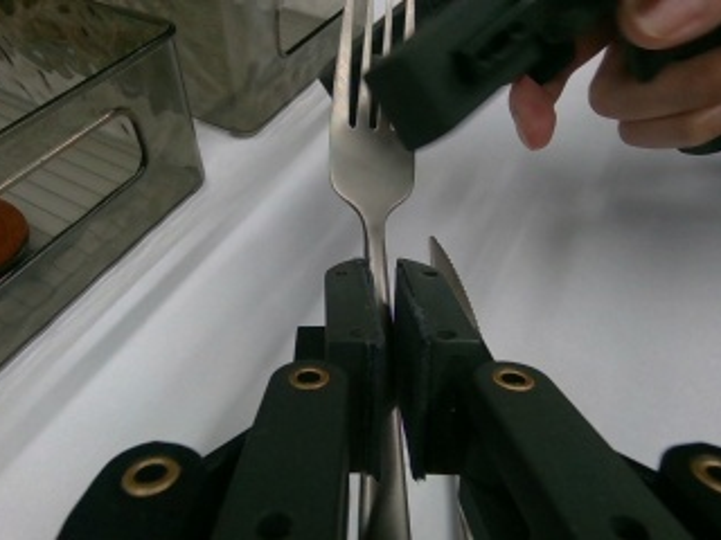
- I want to know how far the steel fork at pixel <372, 169> is from the camera. (Unit: mm) Use a full sentence.
- From the viewpoint of this photo, the steel fork at pixel <372, 169> is 118 millimeters away.
- I want to know how far the spot at pixel <494, 313> is from the camera. (Unit: mm) Use a full sentence.
- From the viewpoint of this photo, the spot at pixel <494, 313> is 205 millimeters away.
- I want to know how far the spot at pixel <7, 205> is from the camera. (Unit: mm) Use a full sentence.
- From the viewpoint of this photo, the spot at pixel <7, 205> is 204 millimeters away.
